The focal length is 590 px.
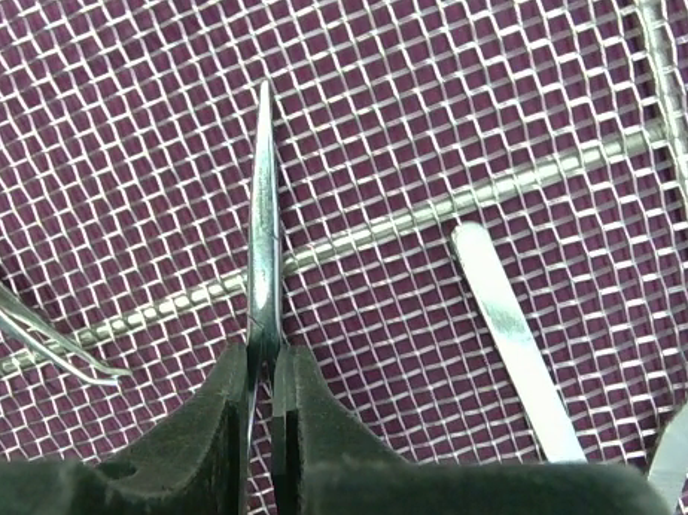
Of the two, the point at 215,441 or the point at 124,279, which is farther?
the point at 124,279

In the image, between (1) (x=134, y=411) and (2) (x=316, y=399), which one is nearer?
(2) (x=316, y=399)

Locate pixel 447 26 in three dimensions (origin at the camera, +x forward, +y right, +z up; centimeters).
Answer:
(13.6, 2.3, 5.2)

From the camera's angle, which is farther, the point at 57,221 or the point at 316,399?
the point at 57,221

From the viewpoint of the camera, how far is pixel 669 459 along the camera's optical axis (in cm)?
15.1

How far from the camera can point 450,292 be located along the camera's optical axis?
0.149 meters

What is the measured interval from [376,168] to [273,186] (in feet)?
0.082

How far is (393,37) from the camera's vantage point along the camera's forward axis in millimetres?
137

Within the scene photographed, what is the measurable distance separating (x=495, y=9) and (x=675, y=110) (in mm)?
47

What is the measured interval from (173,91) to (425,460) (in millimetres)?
115

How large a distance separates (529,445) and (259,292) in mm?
82

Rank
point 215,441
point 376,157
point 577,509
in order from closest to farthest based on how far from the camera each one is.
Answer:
point 577,509 → point 215,441 → point 376,157

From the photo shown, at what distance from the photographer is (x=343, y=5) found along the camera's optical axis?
5.32 inches

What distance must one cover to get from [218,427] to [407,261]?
0.238 ft

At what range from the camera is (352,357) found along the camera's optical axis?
0.499 ft

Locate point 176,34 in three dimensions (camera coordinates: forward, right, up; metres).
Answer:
(0.136, -0.039, 0.052)

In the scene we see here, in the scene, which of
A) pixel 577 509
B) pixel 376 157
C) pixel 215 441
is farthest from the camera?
pixel 376 157

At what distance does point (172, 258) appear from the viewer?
0.147 m

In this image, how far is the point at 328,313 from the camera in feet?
0.492

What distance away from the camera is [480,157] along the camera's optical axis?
0.466 feet

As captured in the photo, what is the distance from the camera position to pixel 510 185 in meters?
0.143

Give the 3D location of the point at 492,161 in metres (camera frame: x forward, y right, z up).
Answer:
(0.142, 0.035, 0.022)

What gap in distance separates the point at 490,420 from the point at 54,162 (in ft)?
0.428
